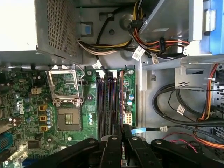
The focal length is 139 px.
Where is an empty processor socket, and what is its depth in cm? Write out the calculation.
Location: (70, 120)
Edges: (68, 108), (69, 130)
Size in the image = √((69 - 68)² + (130 - 108)²) = 22 px
Physical size ≈ 4.0 cm
Distance from the camera = focal length · physical size / size in the image = 139 · 4.0 / 22 = 25.3 cm
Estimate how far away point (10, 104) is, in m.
0.243
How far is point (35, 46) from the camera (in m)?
0.095
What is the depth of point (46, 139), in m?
0.249
